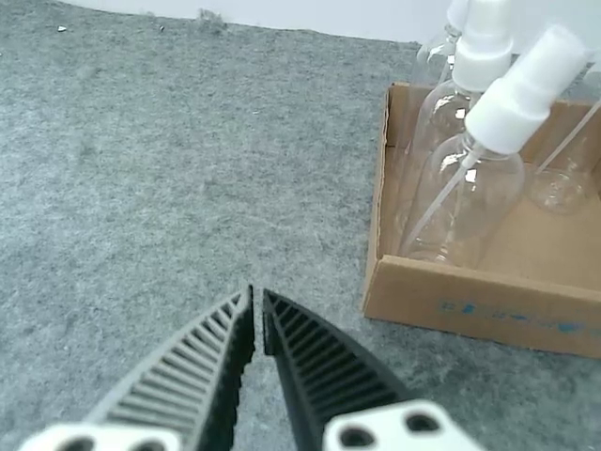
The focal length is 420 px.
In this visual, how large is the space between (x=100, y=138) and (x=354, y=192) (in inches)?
8.85

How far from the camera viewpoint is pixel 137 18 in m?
0.518

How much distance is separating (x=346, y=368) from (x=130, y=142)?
0.327 meters

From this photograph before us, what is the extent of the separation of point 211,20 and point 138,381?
53.0 cm

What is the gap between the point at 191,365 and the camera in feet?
0.316

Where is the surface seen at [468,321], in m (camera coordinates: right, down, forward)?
(0.092, 0.050, 0.231)

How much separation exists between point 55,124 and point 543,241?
0.413m

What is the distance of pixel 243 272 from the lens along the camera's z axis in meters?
0.275

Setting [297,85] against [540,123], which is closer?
[540,123]

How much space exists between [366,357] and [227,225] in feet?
0.708

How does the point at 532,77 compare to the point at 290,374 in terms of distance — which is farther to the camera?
the point at 532,77

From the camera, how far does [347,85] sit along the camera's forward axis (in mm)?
424

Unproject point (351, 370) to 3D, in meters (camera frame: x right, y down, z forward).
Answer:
(0.012, 0.032, 0.096)

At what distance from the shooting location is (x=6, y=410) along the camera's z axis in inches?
8.70

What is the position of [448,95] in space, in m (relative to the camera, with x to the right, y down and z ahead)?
(0.084, -0.076, 0.237)

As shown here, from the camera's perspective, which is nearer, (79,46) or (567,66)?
(567,66)

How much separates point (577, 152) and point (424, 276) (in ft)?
0.677

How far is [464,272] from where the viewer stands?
20.0cm

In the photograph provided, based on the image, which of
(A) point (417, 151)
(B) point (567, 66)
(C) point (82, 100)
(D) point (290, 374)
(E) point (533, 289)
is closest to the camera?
(D) point (290, 374)

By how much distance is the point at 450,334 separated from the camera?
246 millimetres

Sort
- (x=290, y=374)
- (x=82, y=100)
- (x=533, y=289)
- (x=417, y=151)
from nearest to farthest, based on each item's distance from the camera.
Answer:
(x=290, y=374) < (x=533, y=289) < (x=417, y=151) < (x=82, y=100)

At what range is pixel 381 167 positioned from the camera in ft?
0.918

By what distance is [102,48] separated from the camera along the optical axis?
473 mm
